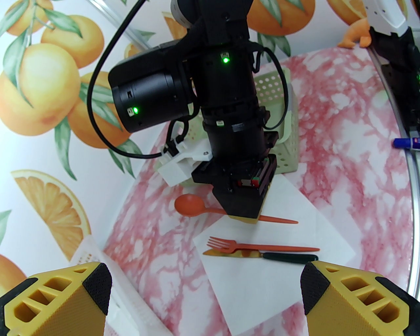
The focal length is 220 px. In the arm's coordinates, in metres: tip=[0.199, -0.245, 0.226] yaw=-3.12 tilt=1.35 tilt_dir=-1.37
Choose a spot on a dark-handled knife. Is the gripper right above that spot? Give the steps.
Dark-handled knife: pixel (262, 255)
Going straight down, the gripper lands at: (302, 304)
Gap right in the picture ~ -0.040 m
Gap up in the picture ~ 0.089 m
Picture right, in the arm's axes = (cos(yaw), sin(yaw)) = (cos(-3.12), sin(-3.12)) = (-1.000, -0.022)
Picture up, in the arm's axes = (-sin(yaw), cos(yaw)) = (0.022, -1.000)
Move = gap right * picture right + gap up * picture up = -0.040 * (-1.000, -0.022) + 0.089 * (0.022, -1.000) = (0.042, -0.088) m
New position = tip + move = (0.199, -0.245) + (0.042, -0.088) = (0.241, -0.333) m
Distance to move = sqrt(0.042**2 + (-0.088)**2) = 0.098 m
Lined up (within 0.02 m)? 0.098 >= 0.02, so no
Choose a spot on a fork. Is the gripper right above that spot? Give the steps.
Fork: pixel (236, 246)
Going straight down, the gripper lands at: (302, 304)
Gap right in the picture ~ -0.078 m
Gap up in the picture ~ 0.117 m
Picture right, in the arm's axes = (cos(yaw), sin(yaw)) = (cos(-3.12), sin(-3.12)) = (-1.000, -0.022)
Picture up, in the arm's axes = (-sin(yaw), cos(yaw)) = (0.022, -1.000)
Move = gap right * picture right + gap up * picture up = -0.078 * (-1.000, -0.022) + 0.117 * (0.022, -1.000) = (0.081, -0.115) m
New position = tip + move = (0.199, -0.245) + (0.081, -0.115) = (0.280, -0.360) m
Distance to move = sqrt(0.081**2 + (-0.115)**2) = 0.141 m
Lined up (within 0.02 m)? 0.141 >= 0.02, so no
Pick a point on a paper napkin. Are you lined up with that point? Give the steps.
Paper napkin: pixel (262, 288)
Going straight down, the gripper lands at: (302, 304)
Gap right in the picture ~ -0.051 m
Gap up in the picture ~ 0.040 m
Picture right, in the arm's axes = (cos(yaw), sin(yaw)) = (cos(-3.12), sin(-3.12)) = (-1.000, -0.022)
Picture up, in the arm's axes = (-sin(yaw), cos(yaw)) = (0.022, -1.000)
Move = gap right * picture right + gap up * picture up = -0.051 * (-1.000, -0.022) + 0.040 * (0.022, -1.000) = (0.052, -0.039) m
New position = tip + move = (0.199, -0.245) + (0.052, -0.039) = (0.251, -0.284) m
Distance to move = sqrt(0.052**2 + (-0.039)**2) = 0.065 m
Lined up (within 0.02 m)? 0.065 >= 0.02, so no
